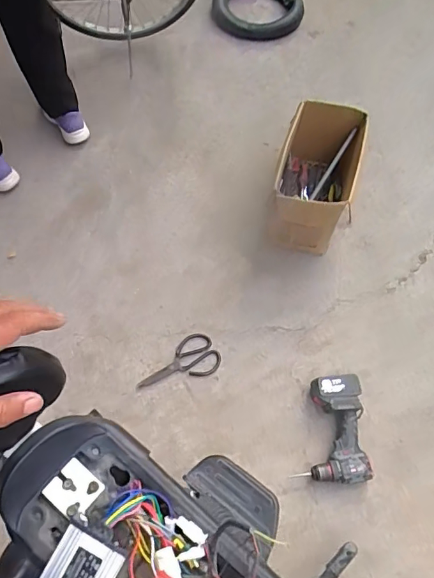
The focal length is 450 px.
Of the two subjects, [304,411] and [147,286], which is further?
[147,286]

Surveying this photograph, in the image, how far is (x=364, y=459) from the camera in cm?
104.1

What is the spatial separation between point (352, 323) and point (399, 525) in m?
0.498

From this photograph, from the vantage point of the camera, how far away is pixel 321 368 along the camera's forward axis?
118.0 cm

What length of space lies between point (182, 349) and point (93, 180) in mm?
630

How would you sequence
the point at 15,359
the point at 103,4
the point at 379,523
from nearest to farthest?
the point at 15,359 < the point at 379,523 < the point at 103,4

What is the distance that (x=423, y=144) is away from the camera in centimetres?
151.3

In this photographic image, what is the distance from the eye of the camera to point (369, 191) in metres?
1.440

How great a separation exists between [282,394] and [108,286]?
1.855ft

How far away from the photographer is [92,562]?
0.463 m

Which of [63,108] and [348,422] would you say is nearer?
[348,422]

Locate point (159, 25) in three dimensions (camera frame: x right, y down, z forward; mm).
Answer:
(-216, -997, 1707)

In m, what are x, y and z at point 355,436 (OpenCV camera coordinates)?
(0.329, 0.350, 1.075)

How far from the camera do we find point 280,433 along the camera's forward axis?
1.114 metres

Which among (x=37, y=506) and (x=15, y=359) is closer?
(x=15, y=359)

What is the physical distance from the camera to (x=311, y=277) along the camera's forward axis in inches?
51.11

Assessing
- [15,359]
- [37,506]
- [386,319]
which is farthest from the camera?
[386,319]

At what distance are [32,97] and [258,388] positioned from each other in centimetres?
110.9

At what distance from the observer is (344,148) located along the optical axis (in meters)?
1.311

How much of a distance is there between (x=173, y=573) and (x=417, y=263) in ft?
3.670

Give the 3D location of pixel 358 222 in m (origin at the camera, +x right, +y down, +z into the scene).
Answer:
(0.432, -0.202, 1.379)

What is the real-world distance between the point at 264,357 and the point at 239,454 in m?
0.253

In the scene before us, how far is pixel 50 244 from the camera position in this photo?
1.344m
